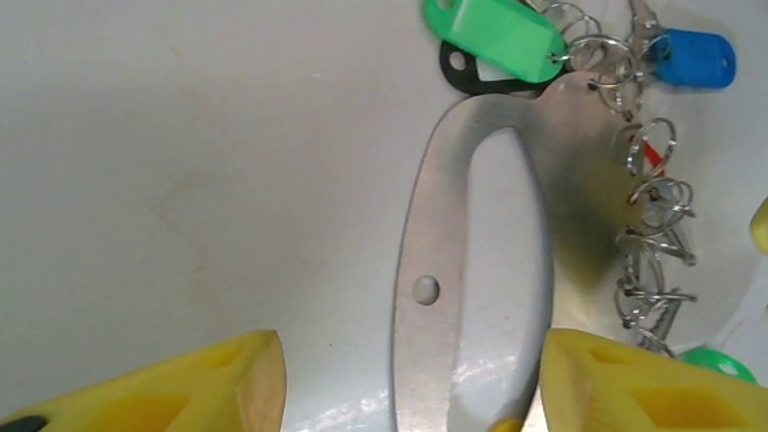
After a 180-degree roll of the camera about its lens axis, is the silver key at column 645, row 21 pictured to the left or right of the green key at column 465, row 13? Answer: left
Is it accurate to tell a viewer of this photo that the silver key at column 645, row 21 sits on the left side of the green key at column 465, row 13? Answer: no
